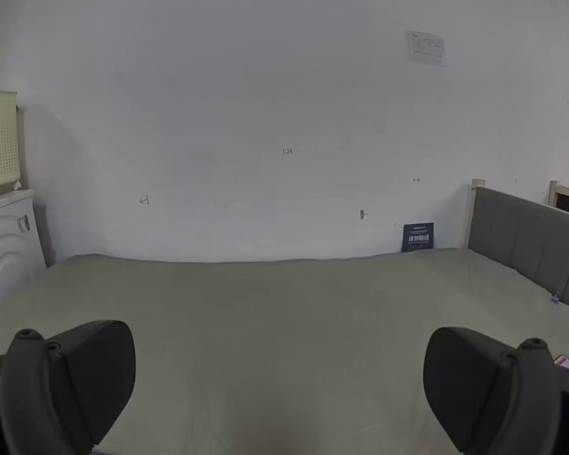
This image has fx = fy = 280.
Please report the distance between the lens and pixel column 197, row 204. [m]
1.173 m.
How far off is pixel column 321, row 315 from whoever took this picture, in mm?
817 mm.
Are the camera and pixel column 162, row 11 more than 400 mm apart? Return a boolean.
True
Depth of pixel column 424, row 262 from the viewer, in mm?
1130 mm.
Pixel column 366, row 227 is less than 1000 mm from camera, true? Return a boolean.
False
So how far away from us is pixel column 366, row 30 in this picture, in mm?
994 mm.
